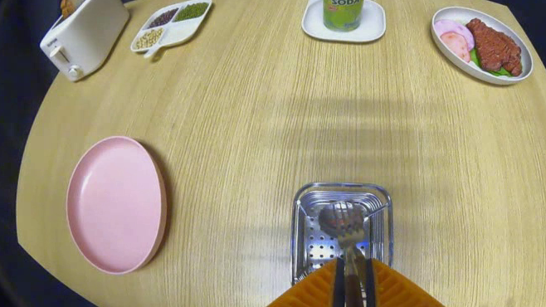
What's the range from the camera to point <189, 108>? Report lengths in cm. 38.5
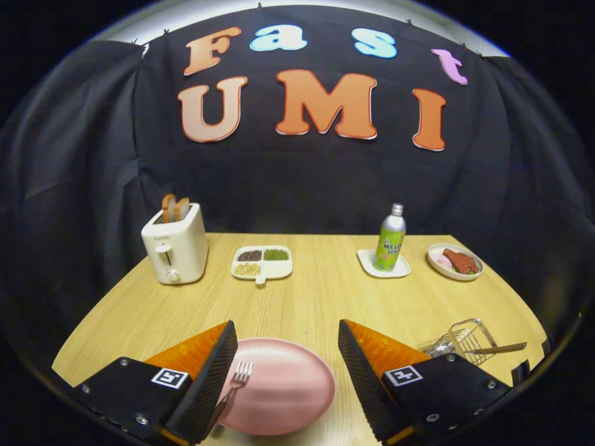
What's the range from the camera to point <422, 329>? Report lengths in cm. 32.0
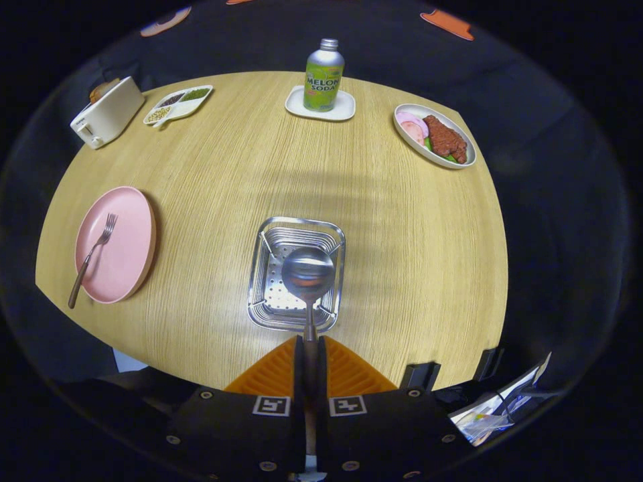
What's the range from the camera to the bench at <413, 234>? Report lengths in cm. 30.4
